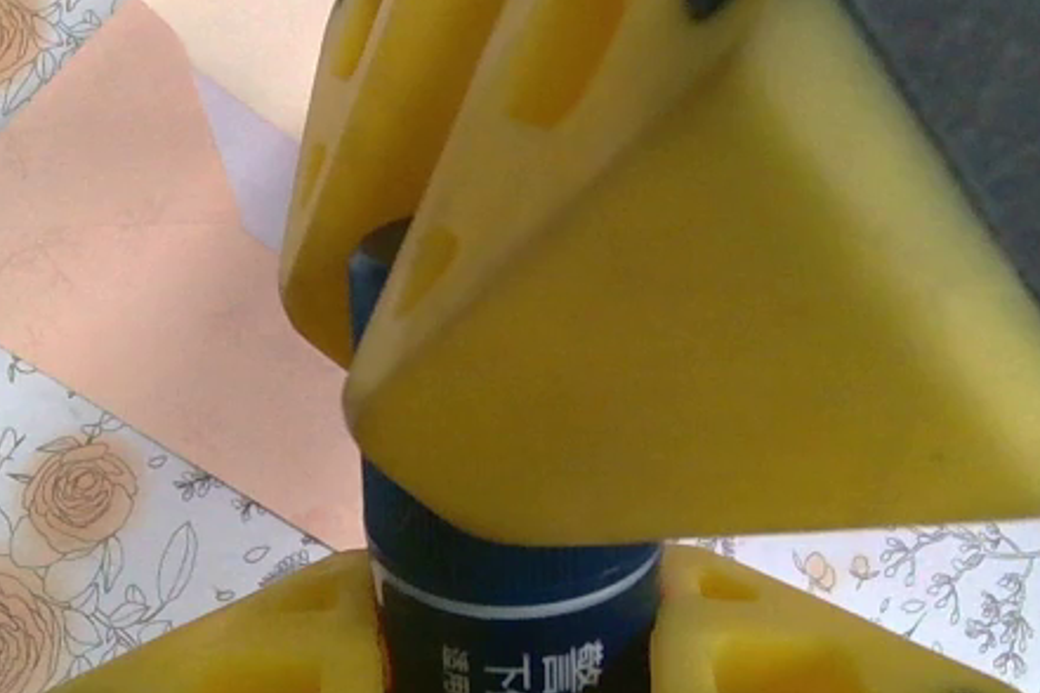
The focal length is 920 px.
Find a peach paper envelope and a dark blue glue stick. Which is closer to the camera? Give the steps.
Peach paper envelope: pixel (95, 246), depth ≈ 26.1 cm
Dark blue glue stick: pixel (515, 647), depth ≈ 6.7 cm
Depths: 6.7 < 26.1
Closer to the camera: dark blue glue stick
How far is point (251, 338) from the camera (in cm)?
26.8
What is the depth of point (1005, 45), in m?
0.034
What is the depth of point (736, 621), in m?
0.074
